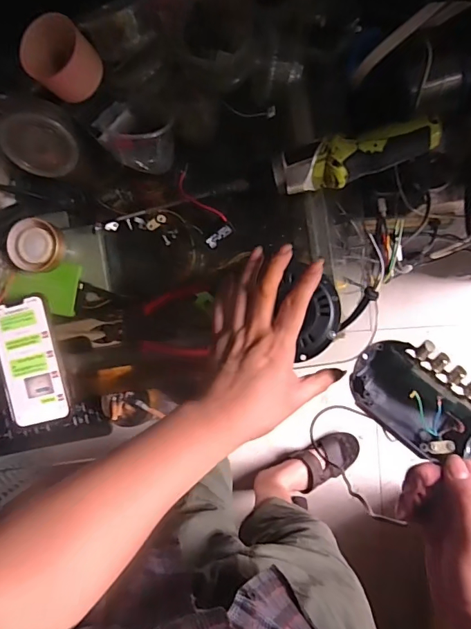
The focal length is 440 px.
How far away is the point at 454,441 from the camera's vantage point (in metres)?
0.41

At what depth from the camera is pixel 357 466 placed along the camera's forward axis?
132.7 cm

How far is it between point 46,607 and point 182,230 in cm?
46.2

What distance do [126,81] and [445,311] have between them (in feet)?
3.83

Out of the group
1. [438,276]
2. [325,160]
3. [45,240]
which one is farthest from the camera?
[438,276]

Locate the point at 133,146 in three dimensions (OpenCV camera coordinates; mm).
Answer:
(-112, -184, 490)

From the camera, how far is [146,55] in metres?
0.47

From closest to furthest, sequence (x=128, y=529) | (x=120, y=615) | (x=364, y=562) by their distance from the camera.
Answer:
1. (x=128, y=529)
2. (x=120, y=615)
3. (x=364, y=562)

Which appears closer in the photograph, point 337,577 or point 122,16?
point 122,16

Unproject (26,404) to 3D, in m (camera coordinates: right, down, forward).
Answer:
(-0.264, 0.114, 0.556)

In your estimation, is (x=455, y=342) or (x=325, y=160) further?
(x=455, y=342)

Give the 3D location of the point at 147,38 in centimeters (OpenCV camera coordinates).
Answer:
(-9.1, -28.4, 46.5)

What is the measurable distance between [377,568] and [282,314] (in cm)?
109.1

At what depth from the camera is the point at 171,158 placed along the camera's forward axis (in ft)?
1.78

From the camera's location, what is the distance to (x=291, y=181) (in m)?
0.49

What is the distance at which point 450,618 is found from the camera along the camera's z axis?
14.46 inches

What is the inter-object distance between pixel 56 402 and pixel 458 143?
23.12 inches

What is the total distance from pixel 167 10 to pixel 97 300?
339 mm

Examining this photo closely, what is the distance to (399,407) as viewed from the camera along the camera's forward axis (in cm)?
43.9

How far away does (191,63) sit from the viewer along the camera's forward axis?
1.579ft

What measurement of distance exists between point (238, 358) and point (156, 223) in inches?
9.28

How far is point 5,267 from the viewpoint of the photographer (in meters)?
0.56

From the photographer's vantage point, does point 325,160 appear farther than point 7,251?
No
